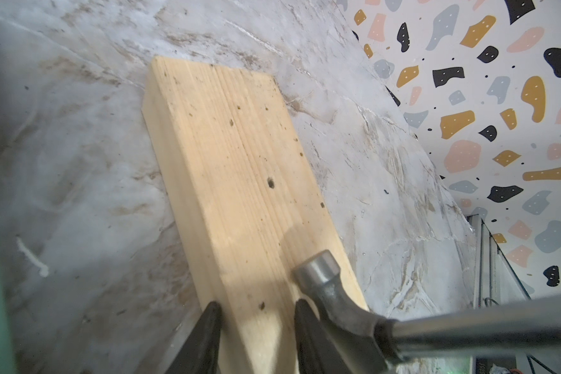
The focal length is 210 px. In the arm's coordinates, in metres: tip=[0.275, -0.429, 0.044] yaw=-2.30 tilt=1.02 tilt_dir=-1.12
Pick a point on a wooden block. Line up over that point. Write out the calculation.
Wooden block: at (251, 211)
Going straight down, the gripper lands at: (257, 311)
Gap right in the image ≈ -0.008 m
Gap up in the image ≈ 0.039 m
Image right, in the arm's axes = (cos(yaw), sin(yaw)) = (cos(-2.30), sin(-2.30)) = (-0.666, -0.746)
Image up, in the arm's axes = (-sin(yaw), cos(yaw)) = (0.746, -0.666)
Move = gap right × image right + gap up × image up = -0.008 × (-0.666, -0.746) + 0.039 × (0.746, -0.666) = (0.034, -0.020) m
Goal = tip + move = (0.275, -0.429) + (0.034, -0.020) = (0.309, -0.449) m
Distance to move = √(0.034² + (-0.020)²) = 0.039 m
Lined up before moving (within 0.02 m)? 0.039 ≥ 0.02, so no
